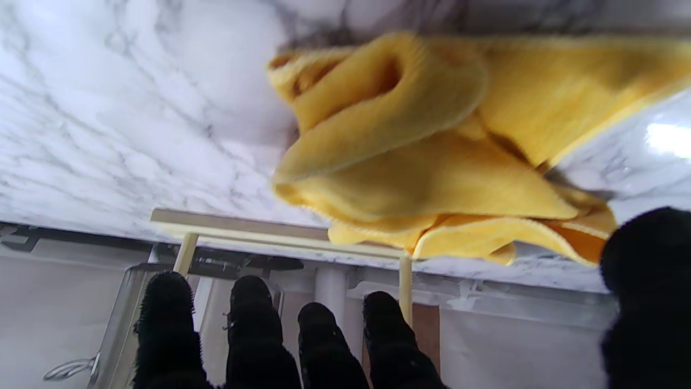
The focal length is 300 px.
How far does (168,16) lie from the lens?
0.098 m

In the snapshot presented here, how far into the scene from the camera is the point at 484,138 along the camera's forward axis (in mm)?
137

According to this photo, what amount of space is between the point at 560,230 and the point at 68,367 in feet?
2.113

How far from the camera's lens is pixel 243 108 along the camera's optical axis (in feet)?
0.465

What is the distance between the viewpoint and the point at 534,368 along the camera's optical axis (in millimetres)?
604

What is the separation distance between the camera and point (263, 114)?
14.4cm

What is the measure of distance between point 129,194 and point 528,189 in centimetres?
32.2

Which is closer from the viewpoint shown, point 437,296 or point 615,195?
point 615,195

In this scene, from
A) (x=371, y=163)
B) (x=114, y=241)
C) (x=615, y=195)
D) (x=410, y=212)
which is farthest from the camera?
(x=114, y=241)

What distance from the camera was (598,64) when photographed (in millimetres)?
99

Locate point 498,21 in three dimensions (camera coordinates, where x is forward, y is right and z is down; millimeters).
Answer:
(90, 50, -54)

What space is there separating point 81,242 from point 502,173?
61.0 cm

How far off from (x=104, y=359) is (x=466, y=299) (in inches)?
25.92

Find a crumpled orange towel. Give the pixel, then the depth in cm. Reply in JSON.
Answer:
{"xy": [432, 162], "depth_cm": 13.5}

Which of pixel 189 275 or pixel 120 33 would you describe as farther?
pixel 189 275

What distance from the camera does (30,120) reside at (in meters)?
0.166

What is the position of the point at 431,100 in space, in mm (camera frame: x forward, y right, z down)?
(90, 29, -30)

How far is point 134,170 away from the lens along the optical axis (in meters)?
0.223
